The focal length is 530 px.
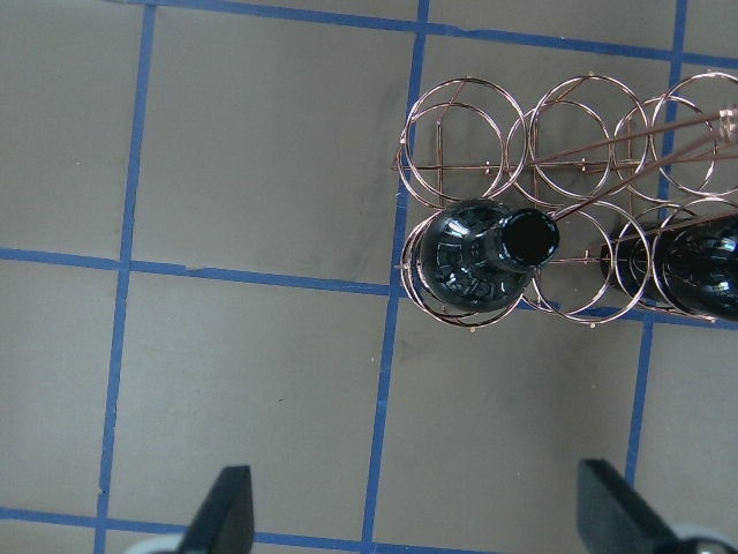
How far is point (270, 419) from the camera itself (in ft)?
1.591

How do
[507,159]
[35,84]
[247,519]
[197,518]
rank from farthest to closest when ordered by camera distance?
[35,84], [507,159], [247,519], [197,518]

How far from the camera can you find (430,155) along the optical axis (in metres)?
0.480

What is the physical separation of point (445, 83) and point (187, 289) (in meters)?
0.286

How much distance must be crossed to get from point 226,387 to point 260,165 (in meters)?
0.202

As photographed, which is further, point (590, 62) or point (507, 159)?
point (590, 62)

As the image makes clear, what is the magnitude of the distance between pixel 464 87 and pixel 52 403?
18.48 inches

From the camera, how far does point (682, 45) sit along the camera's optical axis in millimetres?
481

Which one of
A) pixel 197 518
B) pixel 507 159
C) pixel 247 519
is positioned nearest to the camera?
pixel 197 518

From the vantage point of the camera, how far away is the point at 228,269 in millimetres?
480

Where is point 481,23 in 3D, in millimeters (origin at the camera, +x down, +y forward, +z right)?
(-224, 477, 94)

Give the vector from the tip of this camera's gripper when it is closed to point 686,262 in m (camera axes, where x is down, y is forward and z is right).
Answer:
(-0.067, 0.189, 0.193)

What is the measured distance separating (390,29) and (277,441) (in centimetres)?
38.5

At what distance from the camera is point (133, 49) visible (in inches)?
18.56

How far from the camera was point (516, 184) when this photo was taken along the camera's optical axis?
46.6cm

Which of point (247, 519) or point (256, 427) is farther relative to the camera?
point (256, 427)

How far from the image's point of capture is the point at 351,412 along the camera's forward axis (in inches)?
19.13

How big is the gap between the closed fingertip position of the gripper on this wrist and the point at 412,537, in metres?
0.379

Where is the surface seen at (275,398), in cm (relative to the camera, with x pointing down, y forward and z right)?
(11.4, 48.4, -9.2)

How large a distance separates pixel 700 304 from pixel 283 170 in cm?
34.2

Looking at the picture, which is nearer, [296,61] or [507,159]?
[507,159]

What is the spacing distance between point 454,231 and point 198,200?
0.263 meters

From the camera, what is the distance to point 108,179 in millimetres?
475

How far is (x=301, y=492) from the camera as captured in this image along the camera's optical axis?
1.600 ft

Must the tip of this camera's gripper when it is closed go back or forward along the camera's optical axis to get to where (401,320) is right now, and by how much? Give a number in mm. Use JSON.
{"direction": "forward", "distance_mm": 324}

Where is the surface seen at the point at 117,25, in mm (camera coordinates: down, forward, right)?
(-220, 471, -230)

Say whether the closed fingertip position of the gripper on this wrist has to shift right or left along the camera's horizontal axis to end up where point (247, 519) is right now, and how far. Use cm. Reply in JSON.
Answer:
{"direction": "left", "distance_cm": 4.5}
